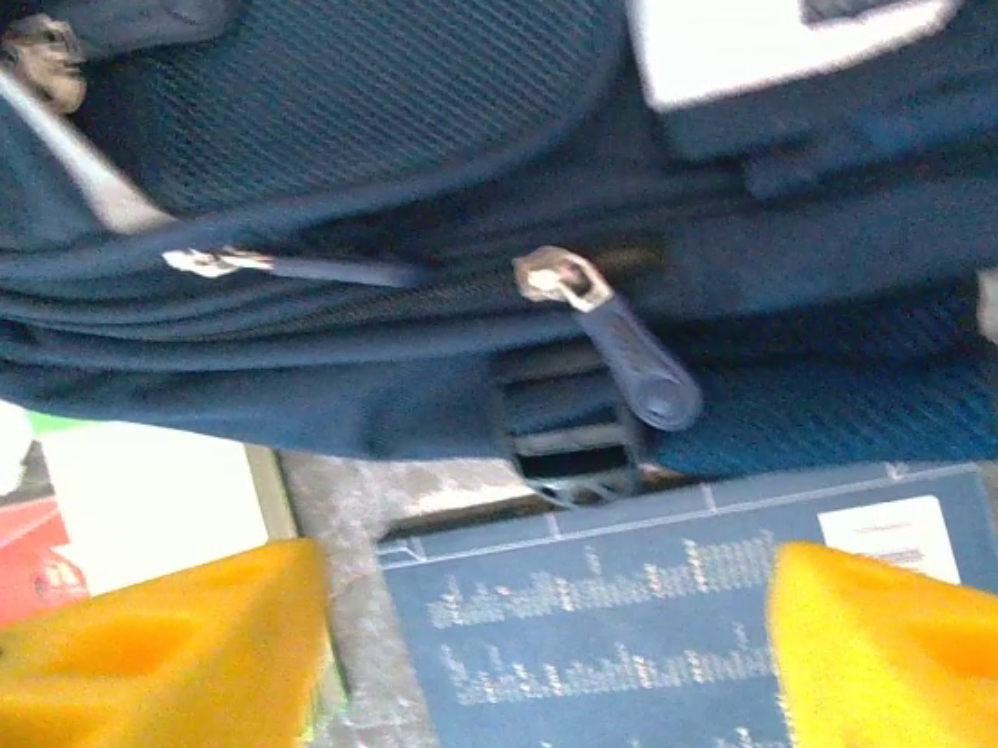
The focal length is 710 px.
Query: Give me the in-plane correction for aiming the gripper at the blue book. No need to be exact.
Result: right: 2 centimeters, down: 11 centimeters
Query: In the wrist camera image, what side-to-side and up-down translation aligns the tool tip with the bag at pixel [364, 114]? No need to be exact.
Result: left: 4 centimeters, up: 5 centimeters
